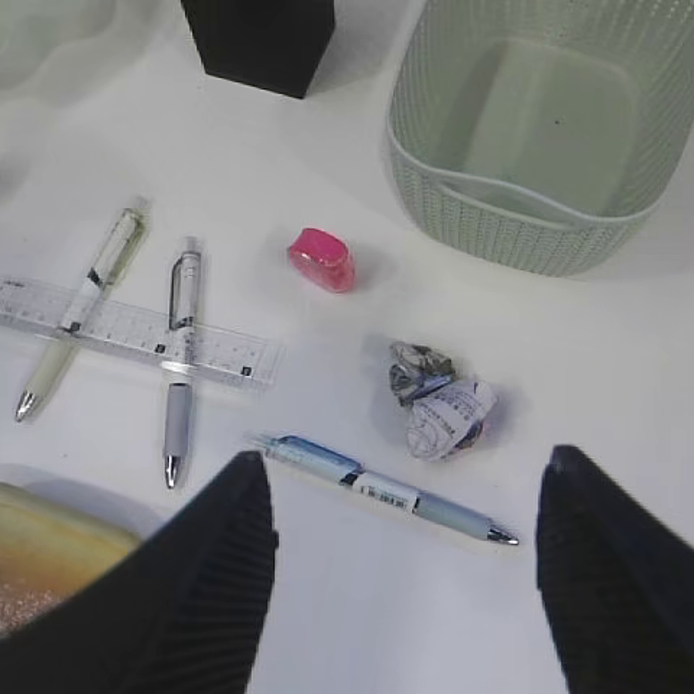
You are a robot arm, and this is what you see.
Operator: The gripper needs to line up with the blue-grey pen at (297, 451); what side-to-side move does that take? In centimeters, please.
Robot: 5.1 centimeters left
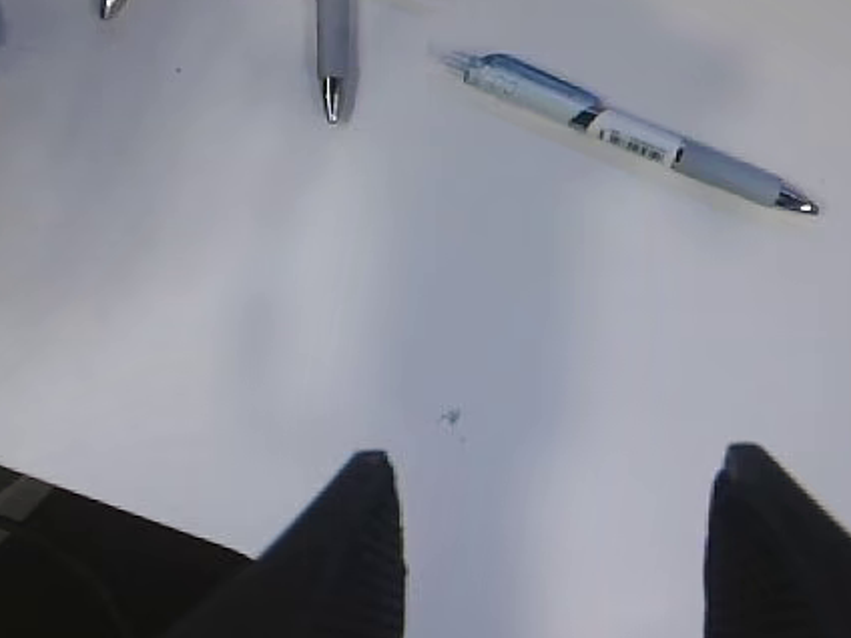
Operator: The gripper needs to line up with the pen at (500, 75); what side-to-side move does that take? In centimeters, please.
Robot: 1.2 centimeters left
